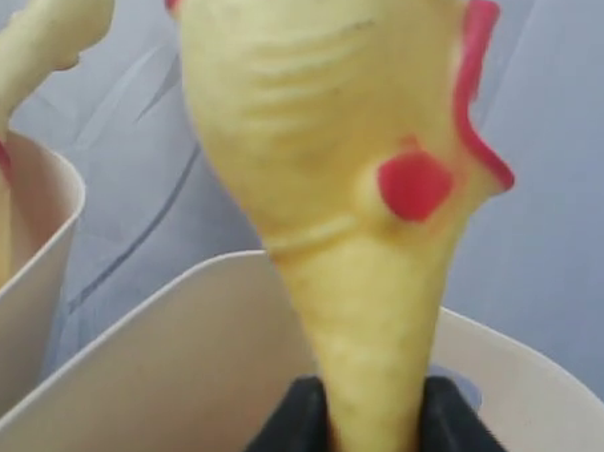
fingertip-to-chicken seen at (330, 71) distance: 66 mm
